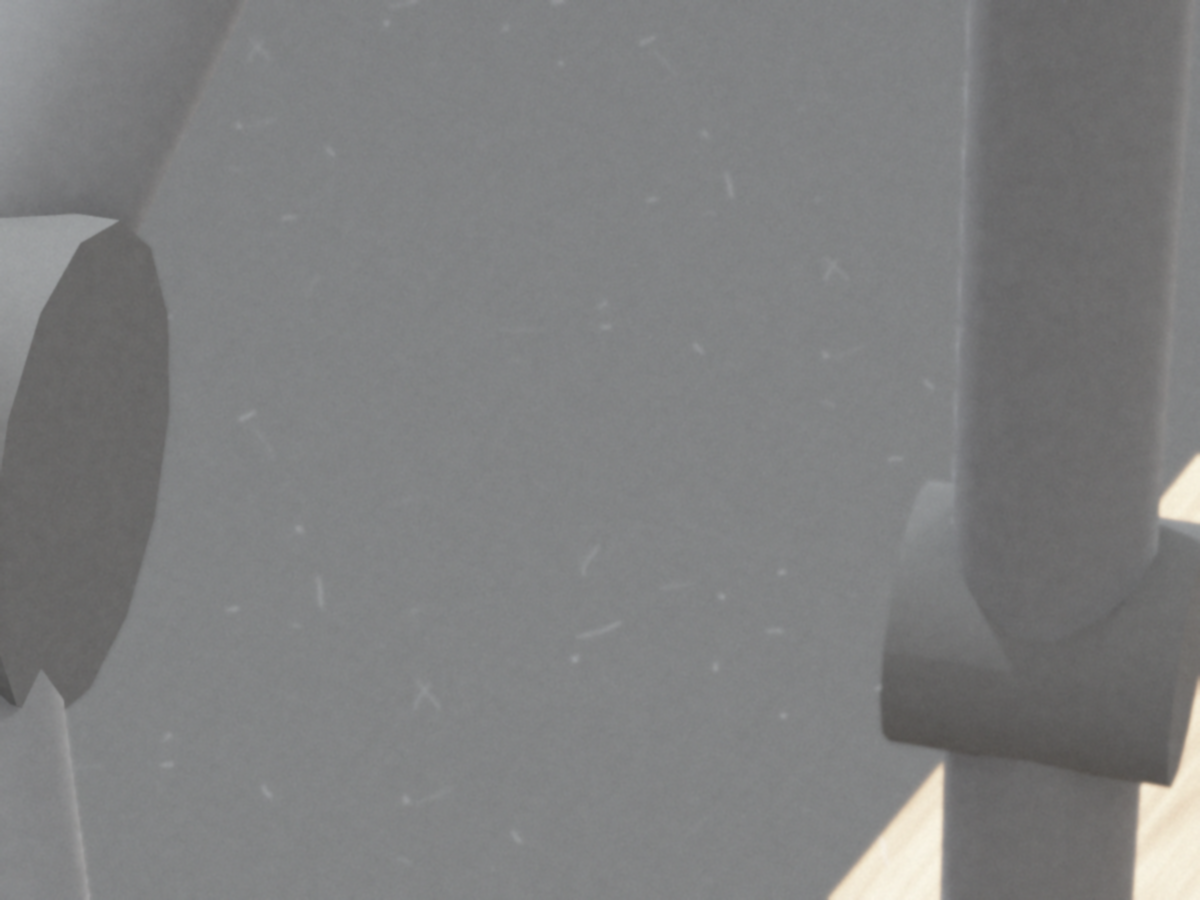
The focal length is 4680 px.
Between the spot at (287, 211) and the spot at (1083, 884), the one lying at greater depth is the spot at (287, 211).
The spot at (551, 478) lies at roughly 2.5 m from the camera.
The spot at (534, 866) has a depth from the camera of 2.2 m.
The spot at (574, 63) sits 2.7 m from the camera.
